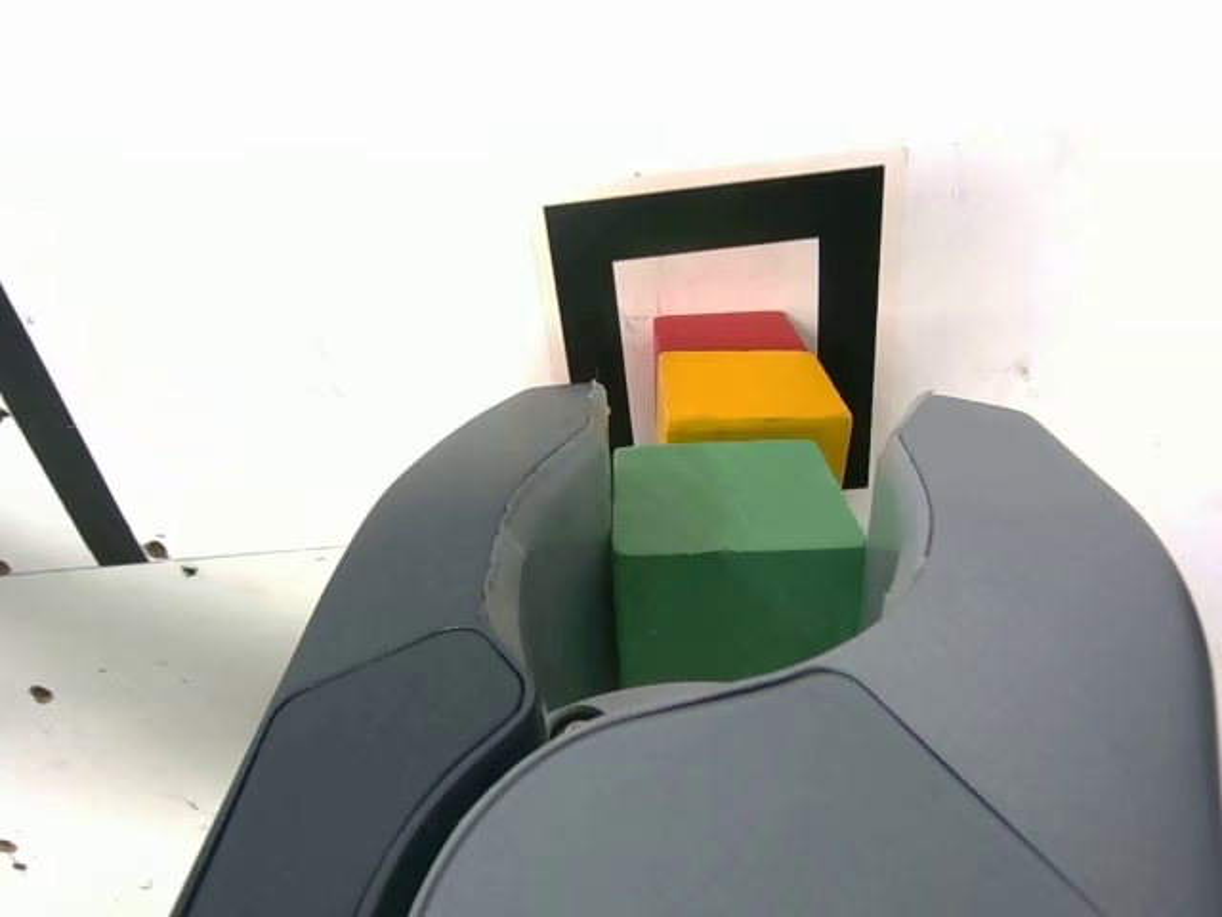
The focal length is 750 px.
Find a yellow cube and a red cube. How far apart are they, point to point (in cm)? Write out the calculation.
Yellow cube: at (753, 396), depth ≈ 17.2 cm
Red cube: at (726, 331), depth ≈ 21.6 cm
Offset across the image ≈ 2.3 cm
Depth offset = 21.6 − 17.2 = 4.4 cm
Distance = √(offset across the image² + depth offset²) = √(2.3² + 4.4²) = 5.0 cm
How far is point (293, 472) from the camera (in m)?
0.26
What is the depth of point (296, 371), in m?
0.24
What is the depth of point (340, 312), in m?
0.23
